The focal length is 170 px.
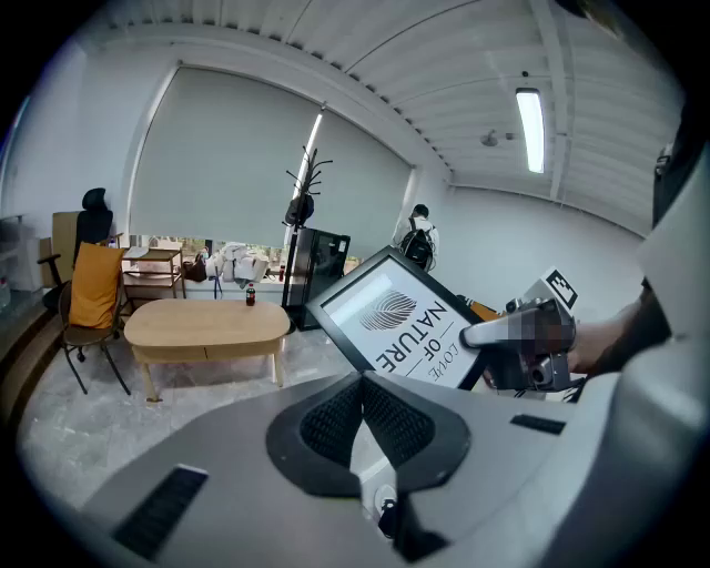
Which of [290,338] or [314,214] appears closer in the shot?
[290,338]

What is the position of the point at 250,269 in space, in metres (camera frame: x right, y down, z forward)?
(-1.089, -0.164, 1.527)

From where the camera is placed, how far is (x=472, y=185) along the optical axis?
8.023ft

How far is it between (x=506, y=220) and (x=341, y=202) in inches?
108.68

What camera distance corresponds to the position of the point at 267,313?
41.30 inches

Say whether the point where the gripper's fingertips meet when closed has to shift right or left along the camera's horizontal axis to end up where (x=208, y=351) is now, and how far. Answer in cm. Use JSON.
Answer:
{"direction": "left", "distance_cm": 74.8}

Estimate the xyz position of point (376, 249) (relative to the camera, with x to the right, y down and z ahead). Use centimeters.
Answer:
(31.3, -59.1, 268.5)

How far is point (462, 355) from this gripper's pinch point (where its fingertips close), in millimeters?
124

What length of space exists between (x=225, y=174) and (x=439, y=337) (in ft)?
6.875

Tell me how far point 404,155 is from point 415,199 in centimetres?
72.8

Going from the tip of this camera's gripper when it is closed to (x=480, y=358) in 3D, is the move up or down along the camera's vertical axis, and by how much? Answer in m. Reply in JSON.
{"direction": "down", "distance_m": 0.032}

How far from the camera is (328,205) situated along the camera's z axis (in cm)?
194.3

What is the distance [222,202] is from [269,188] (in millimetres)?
506

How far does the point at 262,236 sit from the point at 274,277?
49.4cm

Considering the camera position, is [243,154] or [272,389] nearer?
[272,389]

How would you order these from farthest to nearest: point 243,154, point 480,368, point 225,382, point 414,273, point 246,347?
point 243,154
point 225,382
point 246,347
point 414,273
point 480,368

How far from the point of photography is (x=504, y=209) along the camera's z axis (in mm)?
2197

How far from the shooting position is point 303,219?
4.528 ft

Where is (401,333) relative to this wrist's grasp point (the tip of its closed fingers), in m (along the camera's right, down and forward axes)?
(0.040, 0.000, 0.068)

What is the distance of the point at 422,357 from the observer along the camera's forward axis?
0.164 m

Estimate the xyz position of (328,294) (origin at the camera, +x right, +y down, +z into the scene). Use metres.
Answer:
(-0.035, 0.012, 0.205)

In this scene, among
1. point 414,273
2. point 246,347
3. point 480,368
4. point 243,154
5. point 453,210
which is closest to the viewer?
point 480,368

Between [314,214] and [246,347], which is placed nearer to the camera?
[246,347]

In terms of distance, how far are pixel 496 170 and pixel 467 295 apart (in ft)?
7.375

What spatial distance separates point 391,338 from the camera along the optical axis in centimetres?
17.5

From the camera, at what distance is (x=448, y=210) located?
2928mm

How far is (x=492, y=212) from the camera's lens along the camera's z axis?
236.0 centimetres
